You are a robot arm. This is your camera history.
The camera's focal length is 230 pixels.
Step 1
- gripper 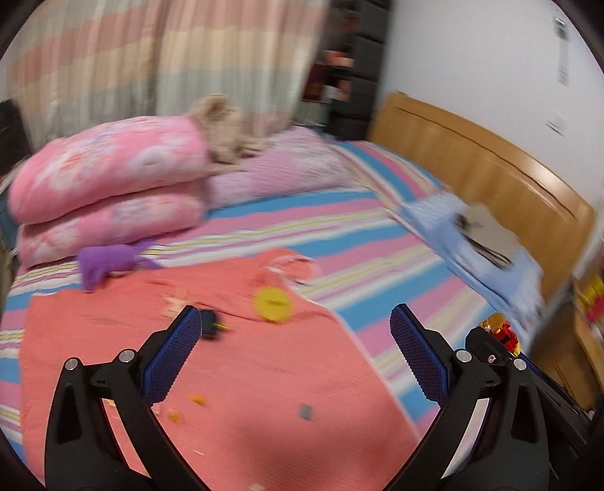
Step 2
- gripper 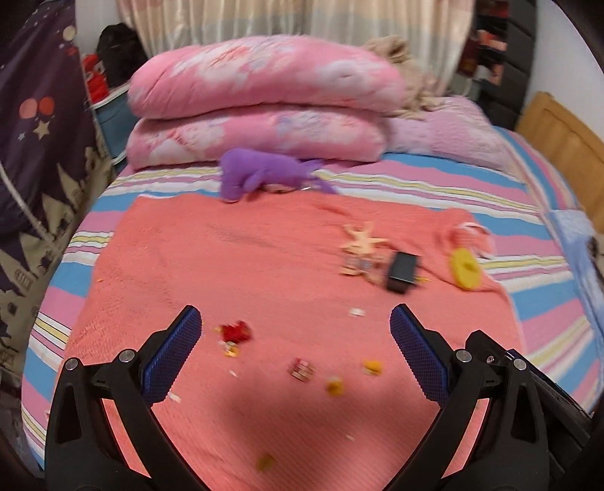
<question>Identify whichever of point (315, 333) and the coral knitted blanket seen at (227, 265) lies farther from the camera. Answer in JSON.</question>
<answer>{"value": "coral knitted blanket seen at (227, 265)"}</answer>
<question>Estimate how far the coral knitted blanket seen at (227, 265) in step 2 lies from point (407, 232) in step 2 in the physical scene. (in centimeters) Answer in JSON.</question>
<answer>{"value_cm": 32.8}</answer>
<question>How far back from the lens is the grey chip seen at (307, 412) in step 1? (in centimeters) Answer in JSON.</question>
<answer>{"value_cm": 31.6}</answer>
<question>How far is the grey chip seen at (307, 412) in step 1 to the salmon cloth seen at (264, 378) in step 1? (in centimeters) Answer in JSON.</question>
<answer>{"value_cm": 9.6}</answer>
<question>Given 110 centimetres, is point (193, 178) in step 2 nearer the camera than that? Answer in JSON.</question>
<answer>{"value": true}</answer>
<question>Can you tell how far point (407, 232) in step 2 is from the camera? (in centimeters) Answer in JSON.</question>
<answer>{"value_cm": 40.5}</answer>
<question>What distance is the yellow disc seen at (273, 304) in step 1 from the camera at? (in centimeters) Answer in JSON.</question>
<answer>{"value_cm": 45.7}</answer>
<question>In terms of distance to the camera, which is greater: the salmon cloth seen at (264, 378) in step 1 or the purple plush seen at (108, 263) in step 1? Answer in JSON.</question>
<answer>{"value": "purple plush"}</answer>
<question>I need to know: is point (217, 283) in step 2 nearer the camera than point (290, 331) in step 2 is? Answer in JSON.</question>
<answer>{"value": false}</answer>
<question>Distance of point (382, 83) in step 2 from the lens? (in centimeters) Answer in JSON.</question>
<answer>{"value_cm": 39.5}</answer>
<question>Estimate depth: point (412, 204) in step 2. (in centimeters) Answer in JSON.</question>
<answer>{"value_cm": 45.7}</answer>
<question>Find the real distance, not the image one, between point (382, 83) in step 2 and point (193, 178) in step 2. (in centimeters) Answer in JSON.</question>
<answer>{"value_cm": 49.4}</answer>
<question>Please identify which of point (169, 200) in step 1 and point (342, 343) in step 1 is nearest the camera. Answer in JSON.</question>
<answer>{"value": "point (342, 343) in step 1"}</answer>
